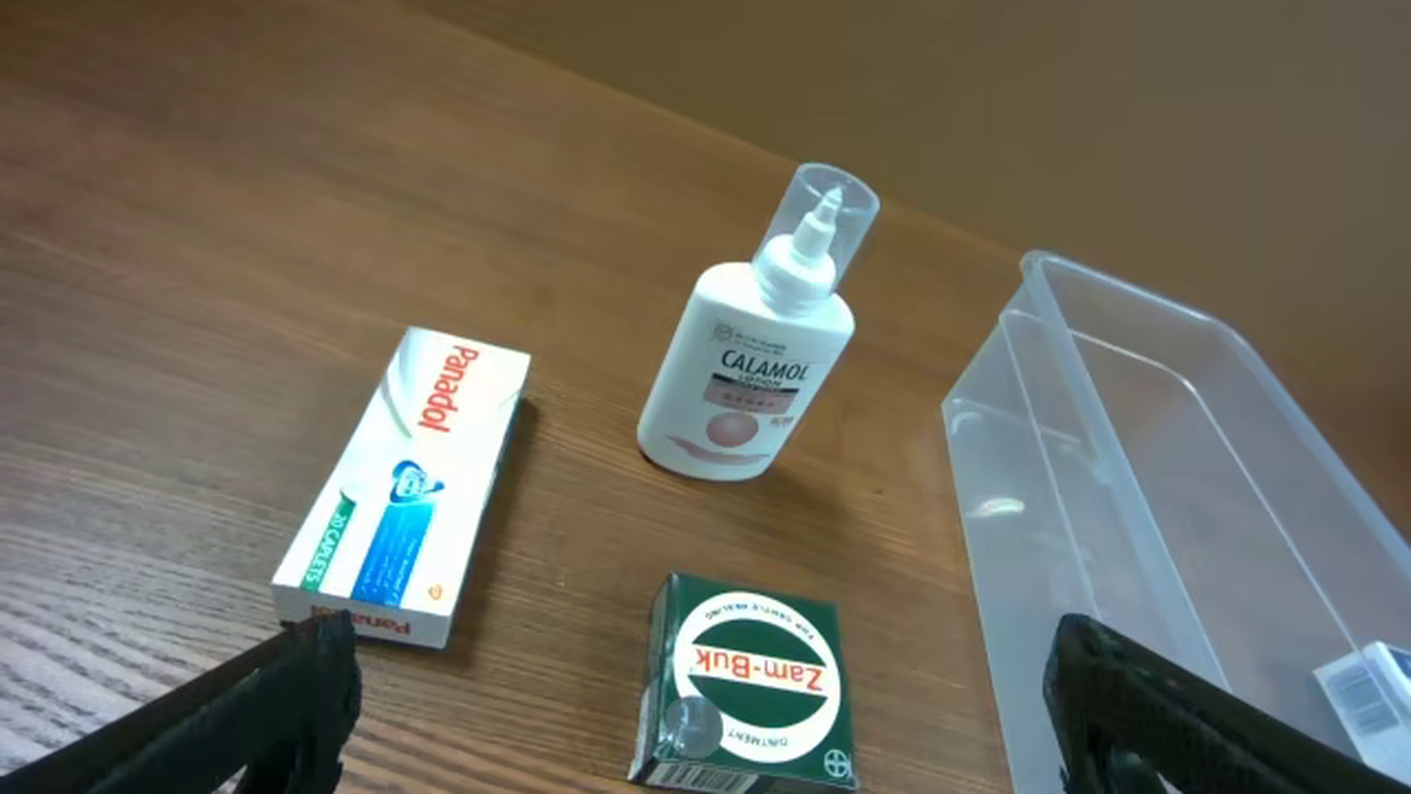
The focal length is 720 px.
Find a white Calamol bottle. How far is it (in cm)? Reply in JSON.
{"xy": [750, 356], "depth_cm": 26.0}
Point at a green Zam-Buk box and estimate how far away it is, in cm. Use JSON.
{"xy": [748, 682], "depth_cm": 22.4}
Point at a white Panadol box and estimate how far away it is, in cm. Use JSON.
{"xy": [408, 486], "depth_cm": 23.4}
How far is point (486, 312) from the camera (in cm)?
34.4
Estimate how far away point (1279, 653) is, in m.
0.313
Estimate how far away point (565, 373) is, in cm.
33.2
